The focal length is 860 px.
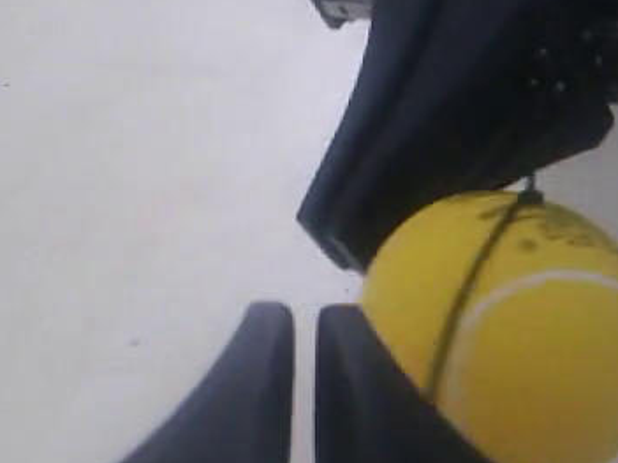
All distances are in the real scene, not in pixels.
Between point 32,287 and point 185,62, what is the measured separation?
0.248 m

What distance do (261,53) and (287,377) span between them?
53.2 centimetres

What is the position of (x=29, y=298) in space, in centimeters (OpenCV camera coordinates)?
(-12.6, 3.0, 39.7)

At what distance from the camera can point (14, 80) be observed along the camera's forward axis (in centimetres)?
57.5

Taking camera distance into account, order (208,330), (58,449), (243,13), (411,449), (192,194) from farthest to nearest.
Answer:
(243,13), (192,194), (208,330), (58,449), (411,449)

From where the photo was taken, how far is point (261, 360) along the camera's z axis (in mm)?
99

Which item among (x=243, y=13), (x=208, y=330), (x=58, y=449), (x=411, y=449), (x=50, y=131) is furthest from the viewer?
(x=243, y=13)

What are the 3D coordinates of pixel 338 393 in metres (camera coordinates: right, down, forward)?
(0.003, 0.017, 0.093)

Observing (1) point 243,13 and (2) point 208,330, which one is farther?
(1) point 243,13

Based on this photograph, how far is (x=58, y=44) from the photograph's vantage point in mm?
620

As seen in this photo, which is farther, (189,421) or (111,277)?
(111,277)

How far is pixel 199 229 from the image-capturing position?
44.1cm

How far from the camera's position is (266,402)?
8.9 centimetres

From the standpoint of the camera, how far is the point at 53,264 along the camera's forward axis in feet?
1.364

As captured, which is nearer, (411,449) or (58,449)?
(411,449)

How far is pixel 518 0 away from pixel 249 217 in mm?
269

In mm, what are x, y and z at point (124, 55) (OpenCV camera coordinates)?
(-131, -125, 607)

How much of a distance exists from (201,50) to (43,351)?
1.008 feet

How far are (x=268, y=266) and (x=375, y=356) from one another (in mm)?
317

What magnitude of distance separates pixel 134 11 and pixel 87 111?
16.6 centimetres

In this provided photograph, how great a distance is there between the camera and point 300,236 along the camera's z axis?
43.6 cm

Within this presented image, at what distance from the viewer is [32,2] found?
68.6 centimetres

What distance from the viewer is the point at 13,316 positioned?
387 millimetres
